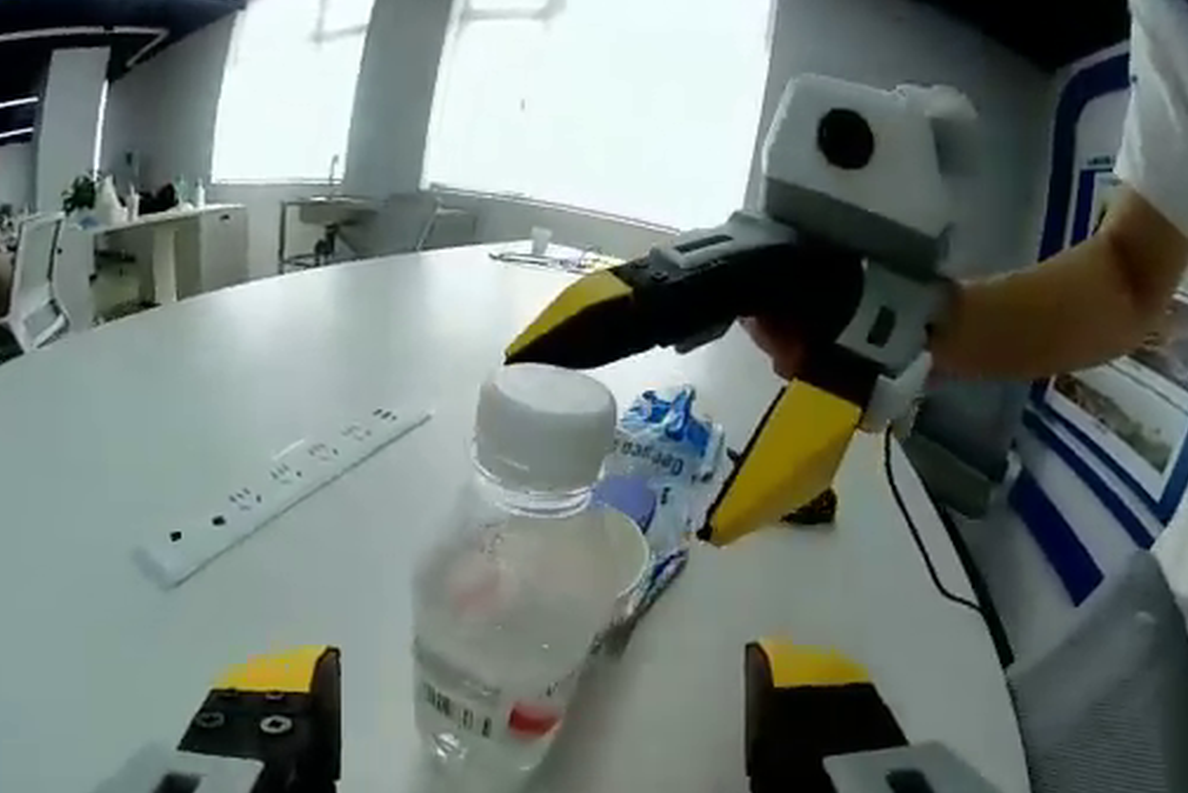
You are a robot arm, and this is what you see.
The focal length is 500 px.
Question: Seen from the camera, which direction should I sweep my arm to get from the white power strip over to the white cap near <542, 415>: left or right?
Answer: Right

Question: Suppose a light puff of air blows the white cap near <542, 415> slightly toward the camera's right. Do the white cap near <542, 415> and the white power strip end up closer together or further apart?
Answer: Further apart

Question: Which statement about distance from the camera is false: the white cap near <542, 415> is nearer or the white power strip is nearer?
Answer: The white power strip is nearer

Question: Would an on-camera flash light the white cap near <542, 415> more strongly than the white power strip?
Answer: Yes

